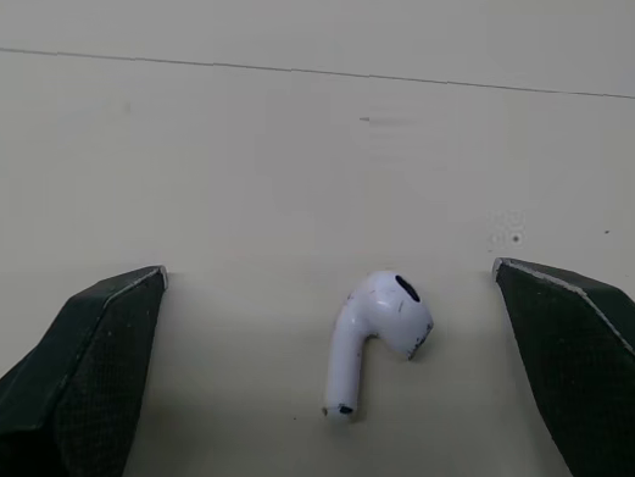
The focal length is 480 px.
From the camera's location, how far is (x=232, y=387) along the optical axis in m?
0.092

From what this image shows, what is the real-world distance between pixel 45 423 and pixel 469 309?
0.081 m

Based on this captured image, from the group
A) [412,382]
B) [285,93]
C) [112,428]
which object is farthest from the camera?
[285,93]

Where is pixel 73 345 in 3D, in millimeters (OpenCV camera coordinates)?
(-33, 15, 63)

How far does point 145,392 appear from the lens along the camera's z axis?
0.296 feet

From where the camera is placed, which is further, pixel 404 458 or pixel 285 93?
pixel 285 93

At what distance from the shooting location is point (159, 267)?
99 mm

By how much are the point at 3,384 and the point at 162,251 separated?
47mm

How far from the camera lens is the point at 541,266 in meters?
0.093

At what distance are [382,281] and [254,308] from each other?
27 millimetres

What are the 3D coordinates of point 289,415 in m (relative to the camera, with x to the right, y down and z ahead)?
(-0.005, 0.033, 0.090)

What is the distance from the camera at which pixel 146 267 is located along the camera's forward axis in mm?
100

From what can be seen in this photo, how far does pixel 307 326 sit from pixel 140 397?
3.5 centimetres

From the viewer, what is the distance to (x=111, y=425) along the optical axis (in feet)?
0.228

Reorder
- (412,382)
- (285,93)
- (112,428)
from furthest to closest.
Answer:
(285,93)
(412,382)
(112,428)

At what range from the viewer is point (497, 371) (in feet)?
0.321

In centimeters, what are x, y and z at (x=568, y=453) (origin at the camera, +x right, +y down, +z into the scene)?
(3.9, 3.4, 7.7)

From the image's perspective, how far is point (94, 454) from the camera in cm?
6.4

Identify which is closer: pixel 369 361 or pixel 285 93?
pixel 369 361

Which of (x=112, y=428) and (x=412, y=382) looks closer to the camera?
(x=112, y=428)

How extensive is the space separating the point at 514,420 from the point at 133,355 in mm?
72

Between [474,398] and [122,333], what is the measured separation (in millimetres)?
67

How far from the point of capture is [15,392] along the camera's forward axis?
0.188ft
